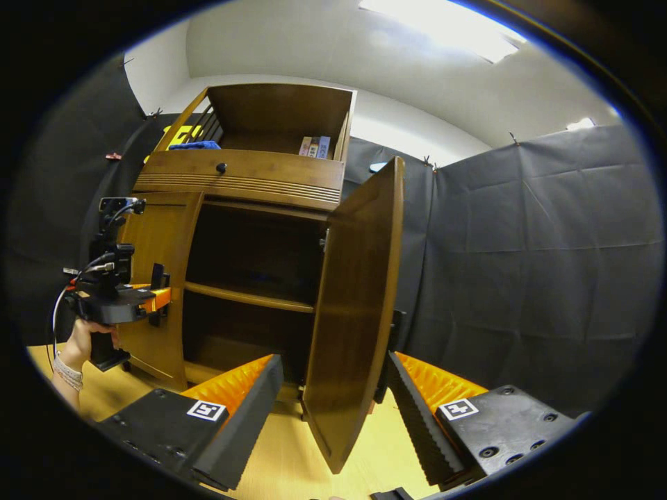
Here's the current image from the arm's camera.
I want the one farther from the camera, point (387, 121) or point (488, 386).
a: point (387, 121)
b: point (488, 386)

a

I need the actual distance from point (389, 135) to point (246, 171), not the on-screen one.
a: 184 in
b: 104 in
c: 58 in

c

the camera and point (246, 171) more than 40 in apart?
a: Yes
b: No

b

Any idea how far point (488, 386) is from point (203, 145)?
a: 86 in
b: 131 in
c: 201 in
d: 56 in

d

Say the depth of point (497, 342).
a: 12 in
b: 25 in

b

